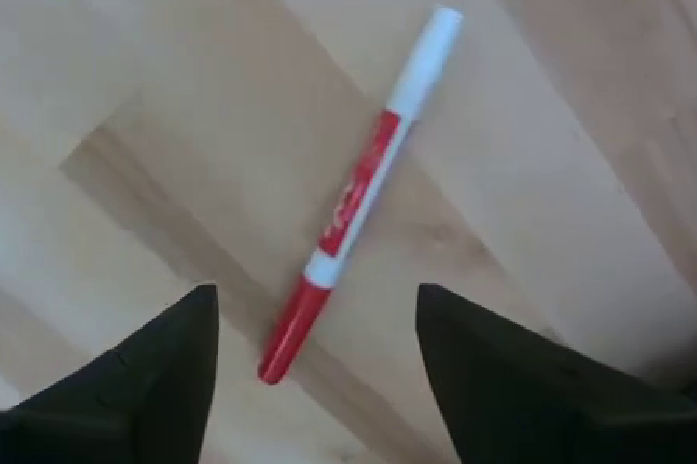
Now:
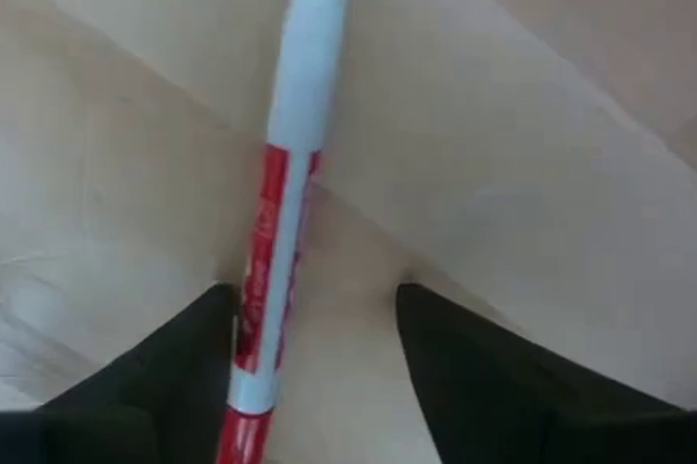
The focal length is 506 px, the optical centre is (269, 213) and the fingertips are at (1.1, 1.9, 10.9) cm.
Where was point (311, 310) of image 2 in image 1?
[378, 228]
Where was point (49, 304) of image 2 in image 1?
[203, 196]
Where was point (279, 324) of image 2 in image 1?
[360, 226]
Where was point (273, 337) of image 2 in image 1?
[353, 234]
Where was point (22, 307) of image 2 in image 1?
[182, 198]
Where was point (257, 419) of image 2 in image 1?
[321, 292]
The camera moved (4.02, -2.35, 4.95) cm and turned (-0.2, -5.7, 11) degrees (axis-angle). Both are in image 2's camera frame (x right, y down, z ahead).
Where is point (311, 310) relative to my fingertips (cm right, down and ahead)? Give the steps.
Match in image 1: (378, 228)
Lens distortion: small
Without the rotation = (378, 228) rotated by (0.2, 5.7, -11) degrees = (432, 200)
Parallax in x = 432 - 311 = 121 px
Pixels from centre = 432 - 269 = 163 px
Depth = (focal length * move right - pixels from centre * move ahead) / parallax = (506 * 4.02 - 163 * 4.95) / 121 = (2034.12 - 806.85) / 121 = 1227.27 / 121 = 10.1 cm
Right of the camera = (x - centre x) * depth / focal length = (311 - 269) * 10.1 / 506 = 0.8 cm
Down from the camera = (y - centre y) * depth / focal length = (310 - 213) * 10.1 / 506 = 1.9 cm
Offset = (right, down, depth) - fingertips = (0.8, 1.9, 10.1) - (1.1, 1.9, 10.9) = (-0.3, 0.0, -0.8) cm
Would closing now pinch that exact spot? yes
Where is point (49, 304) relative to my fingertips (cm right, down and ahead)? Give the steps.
Match in image 1: (203, 196)
Lens distortion: small
Without the rotation = (203, 196) rotated by (0.2, 5.7, -11) degrees = (251, 202)
Parallax in x = 251 - 49 = 202 px
Pixels from centre = 251 - 269 = -18 px
Depth = (focal length * move right - pixels from centre * move ahead) / parallax = (506 * 4.02 - (-18) * 4.95) / 202 = (2034.12 - (-89.1)) / 202 = 2123.22 / 202 = 10.5 cm
Right of the camera = (x - centre x) * depth / focal length = (49 - 269) * 10.5 / 506 = -4.6 cm
Down from the camera = (y - centre y) * depth / focal length = (304 - 213) * 10.5 / 506 = 1.9 cm
Offset = (right, down, depth) - fingertips = (-4.6, 1.9, 10.5) - (1.1, 1.9, 10.9) = (-5.7, 0.0, -0.4) cm
Would closing now pinch that exact spot? no
